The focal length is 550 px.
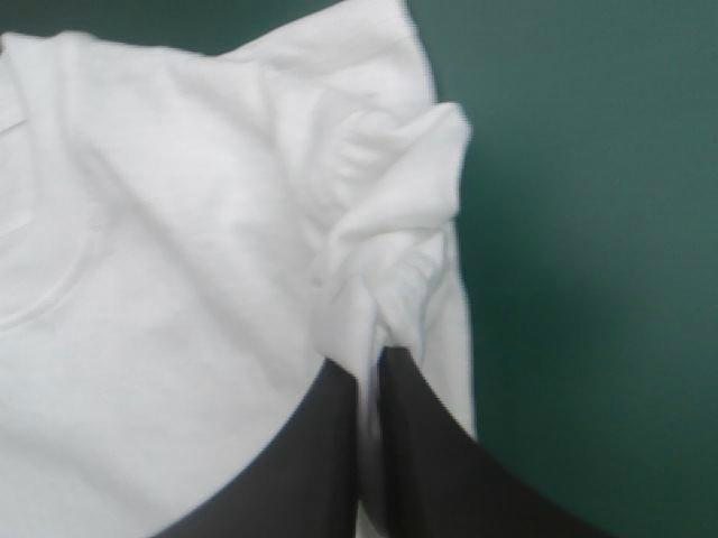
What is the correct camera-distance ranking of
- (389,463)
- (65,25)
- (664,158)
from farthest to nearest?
(65,25) → (664,158) → (389,463)

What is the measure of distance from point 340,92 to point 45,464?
18.3 cm

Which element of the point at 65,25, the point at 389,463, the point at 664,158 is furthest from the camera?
the point at 65,25

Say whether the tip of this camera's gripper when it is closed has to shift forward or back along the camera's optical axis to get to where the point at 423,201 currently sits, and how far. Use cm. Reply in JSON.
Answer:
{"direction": "forward", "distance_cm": 3.1}

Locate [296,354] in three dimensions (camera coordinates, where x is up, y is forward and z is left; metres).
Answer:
(-0.039, 0.192, 0.021)

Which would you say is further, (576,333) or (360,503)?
(576,333)

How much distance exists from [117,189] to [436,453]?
16.0 cm

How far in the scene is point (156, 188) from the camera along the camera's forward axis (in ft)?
0.623

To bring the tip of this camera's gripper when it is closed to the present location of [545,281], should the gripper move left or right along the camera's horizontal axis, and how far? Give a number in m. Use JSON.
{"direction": "right", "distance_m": 0.058}

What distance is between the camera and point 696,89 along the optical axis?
0.162 metres

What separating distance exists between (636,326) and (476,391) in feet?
0.176

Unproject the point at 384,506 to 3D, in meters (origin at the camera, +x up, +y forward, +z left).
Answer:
(-0.050, 0.105, -0.005)

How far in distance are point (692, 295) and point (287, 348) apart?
0.129m

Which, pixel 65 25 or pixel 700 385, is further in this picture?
pixel 65 25

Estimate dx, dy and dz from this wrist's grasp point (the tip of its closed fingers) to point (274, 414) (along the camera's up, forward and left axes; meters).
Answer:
(-0.029, 0.076, 0.031)

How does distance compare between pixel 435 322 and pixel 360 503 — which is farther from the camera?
pixel 435 322

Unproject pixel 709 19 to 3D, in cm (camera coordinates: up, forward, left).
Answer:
(6.4, 16.0, -10.1)

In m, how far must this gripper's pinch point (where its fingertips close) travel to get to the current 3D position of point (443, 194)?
0.061

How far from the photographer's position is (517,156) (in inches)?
6.89

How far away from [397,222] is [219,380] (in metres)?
0.097

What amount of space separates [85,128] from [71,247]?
0.045 m

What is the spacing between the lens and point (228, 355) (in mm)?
201

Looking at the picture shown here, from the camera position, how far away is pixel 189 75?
18.5 cm

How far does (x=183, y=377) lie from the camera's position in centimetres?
20.5

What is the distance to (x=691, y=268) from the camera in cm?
16.7

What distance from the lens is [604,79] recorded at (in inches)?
6.60

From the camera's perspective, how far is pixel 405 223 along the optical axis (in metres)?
0.152
